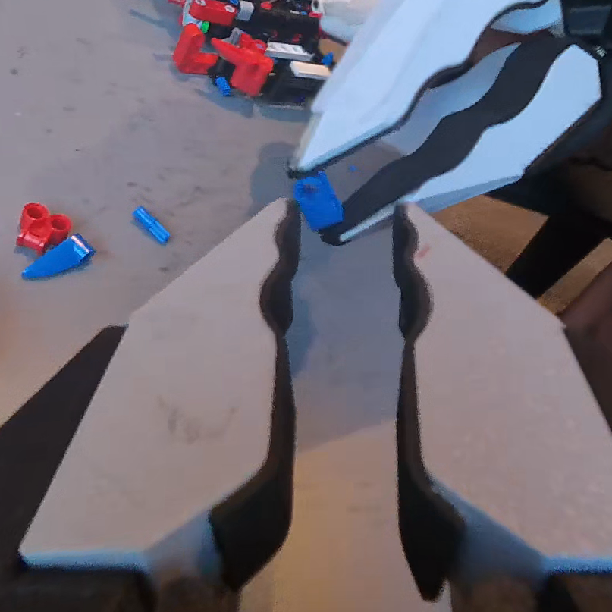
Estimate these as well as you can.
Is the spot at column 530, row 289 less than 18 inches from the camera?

No.

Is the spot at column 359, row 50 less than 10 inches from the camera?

Yes.

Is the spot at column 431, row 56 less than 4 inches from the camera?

No.

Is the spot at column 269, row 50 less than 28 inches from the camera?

Yes.

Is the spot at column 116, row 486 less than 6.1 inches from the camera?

Yes.

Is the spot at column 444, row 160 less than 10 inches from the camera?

Yes.

